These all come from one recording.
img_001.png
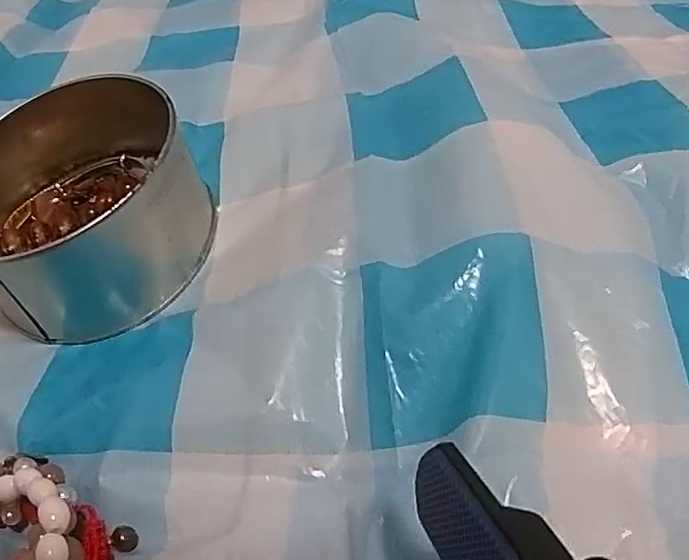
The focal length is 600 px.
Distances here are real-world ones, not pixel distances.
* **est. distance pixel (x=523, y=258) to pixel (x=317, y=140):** 4.2 inches
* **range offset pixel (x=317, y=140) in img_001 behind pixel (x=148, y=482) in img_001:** 3.5 inches
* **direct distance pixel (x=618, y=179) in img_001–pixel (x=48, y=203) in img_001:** 8.8 inches
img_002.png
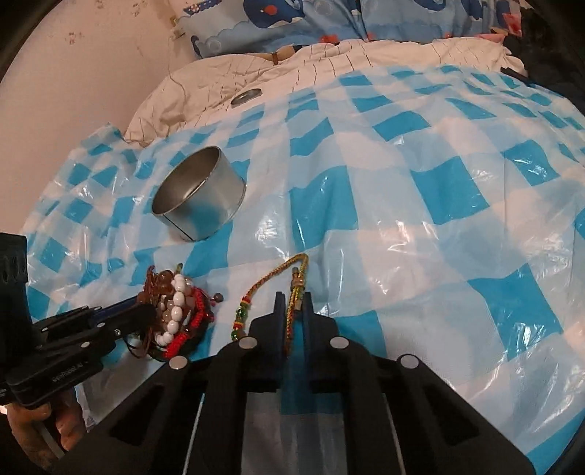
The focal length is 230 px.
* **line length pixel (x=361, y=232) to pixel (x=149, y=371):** 7.4 inches
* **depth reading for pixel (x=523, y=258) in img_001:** 6.6 inches
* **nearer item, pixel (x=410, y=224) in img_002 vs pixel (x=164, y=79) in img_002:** pixel (x=410, y=224) in img_002
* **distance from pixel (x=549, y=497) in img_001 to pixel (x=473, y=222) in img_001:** 3.3 inches
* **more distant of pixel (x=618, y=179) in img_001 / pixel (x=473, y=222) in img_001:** pixel (x=618, y=179) in img_001
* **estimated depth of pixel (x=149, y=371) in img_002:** 5.1 inches
